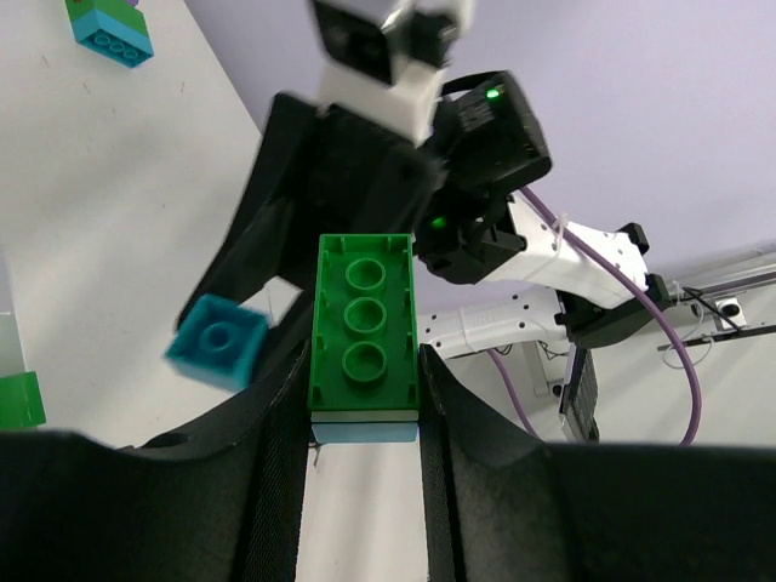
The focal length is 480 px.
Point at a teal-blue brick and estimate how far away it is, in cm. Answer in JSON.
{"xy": [98, 30], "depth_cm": 43.6}
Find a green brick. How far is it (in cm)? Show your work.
Location: (365, 332)
Edge pixels: (314, 328), (415, 328)
Apparent size = 415 - 314 = 101 px
Physical size ≈ 3.0 cm
Distance = focal length * physical size / apparent size = 480 * 3.0 / 101 = 14.3 cm
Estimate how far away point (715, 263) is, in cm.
83.9
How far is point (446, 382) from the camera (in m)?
0.111
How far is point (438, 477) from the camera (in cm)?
9.4
